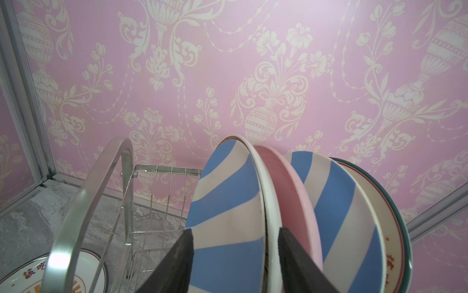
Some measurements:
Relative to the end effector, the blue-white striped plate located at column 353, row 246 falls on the right.
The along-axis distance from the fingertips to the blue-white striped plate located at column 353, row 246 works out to 4 centimetres.
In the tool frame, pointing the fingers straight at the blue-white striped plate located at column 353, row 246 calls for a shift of 12 centimetres right and 7 centimetres down.
